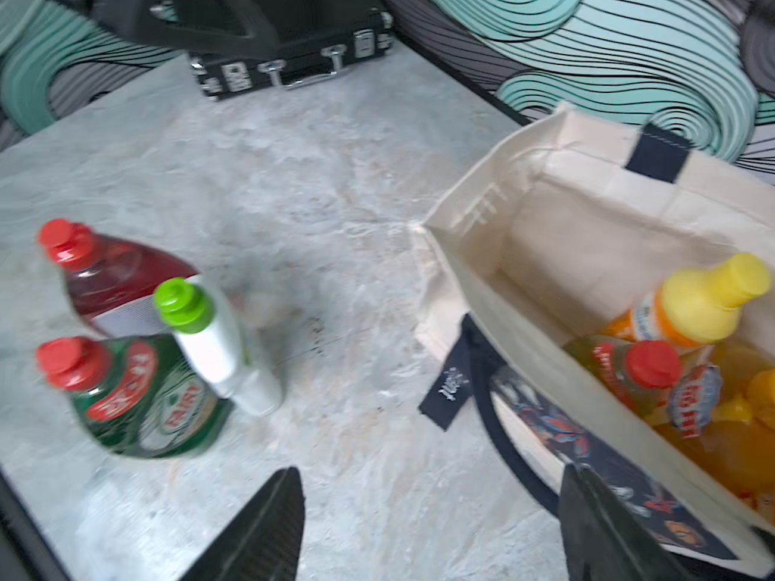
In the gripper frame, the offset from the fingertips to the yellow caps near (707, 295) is 0.192 m right, 0.053 m down and 0.175 m forward.
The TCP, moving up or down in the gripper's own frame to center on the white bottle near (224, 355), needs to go 0.103 m down.
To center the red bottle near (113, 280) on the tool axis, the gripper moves 0.238 m left and 0.058 m down.
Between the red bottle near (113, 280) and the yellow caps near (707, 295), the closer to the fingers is the yellow caps.
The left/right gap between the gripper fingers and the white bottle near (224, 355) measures 0.150 m left.
